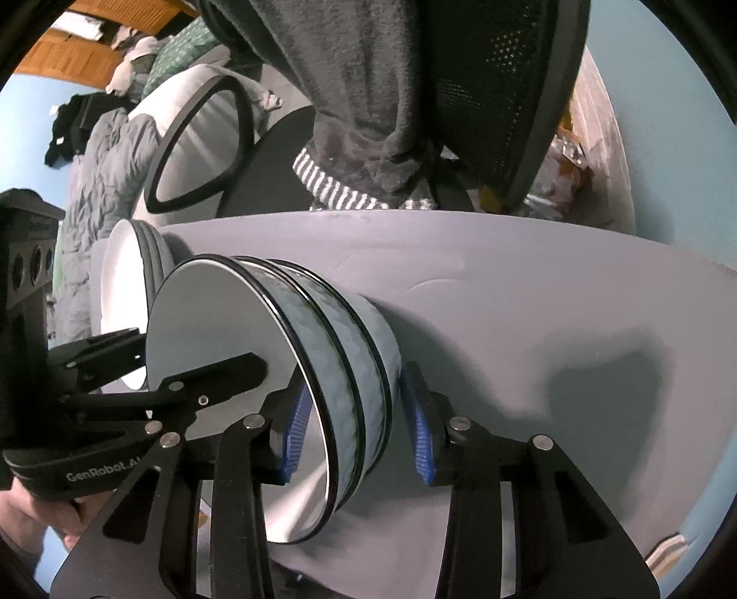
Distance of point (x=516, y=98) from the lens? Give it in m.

0.092 meters.

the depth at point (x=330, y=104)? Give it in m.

0.292 meters.

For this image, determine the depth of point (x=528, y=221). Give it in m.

0.113 meters.

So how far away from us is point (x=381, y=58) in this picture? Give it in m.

0.160 meters.

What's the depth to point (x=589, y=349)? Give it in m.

0.104 meters.

